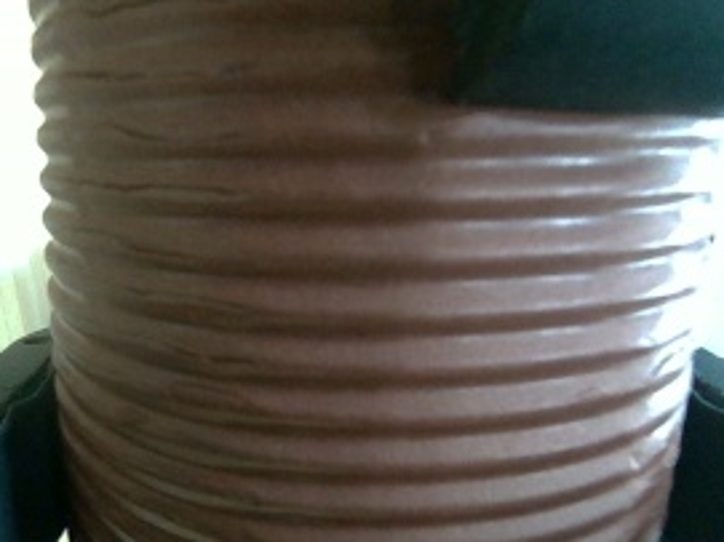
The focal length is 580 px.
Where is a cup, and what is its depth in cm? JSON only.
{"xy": [372, 399], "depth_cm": 4.7}
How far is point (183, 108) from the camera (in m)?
0.05
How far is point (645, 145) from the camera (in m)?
0.05
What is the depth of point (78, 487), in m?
0.07
